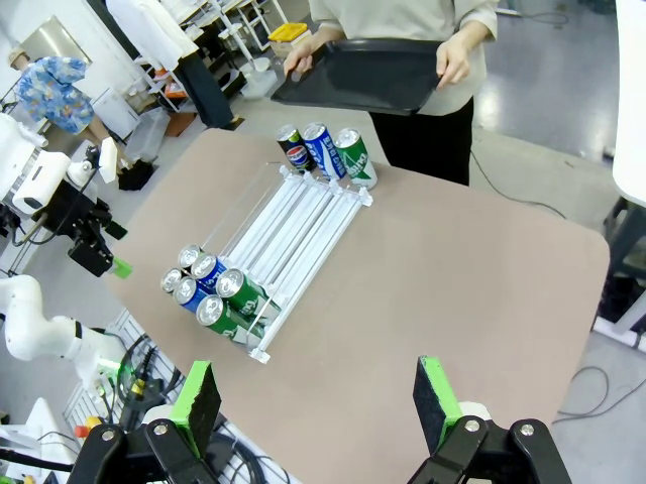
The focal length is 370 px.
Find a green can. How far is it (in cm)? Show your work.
Location: (352, 157)
Edges: (344, 164), (368, 153)
Size in pixels = sqrt((368 - 344)^2 + (164 - 153)^2) = 26 px
Actual size: about 5.1 cm
Depth = focal length * actual size / size in pixels = 370 * 5.1 / 26 = 72.6 cm
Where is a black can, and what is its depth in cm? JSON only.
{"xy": [295, 152], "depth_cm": 77.9}
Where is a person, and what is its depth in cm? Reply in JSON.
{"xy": [400, 18], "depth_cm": 68.1}
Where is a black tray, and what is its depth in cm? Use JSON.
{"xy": [363, 76], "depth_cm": 74.9}
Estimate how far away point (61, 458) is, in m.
0.782
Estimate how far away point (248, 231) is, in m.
0.804
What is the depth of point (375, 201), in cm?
72.2
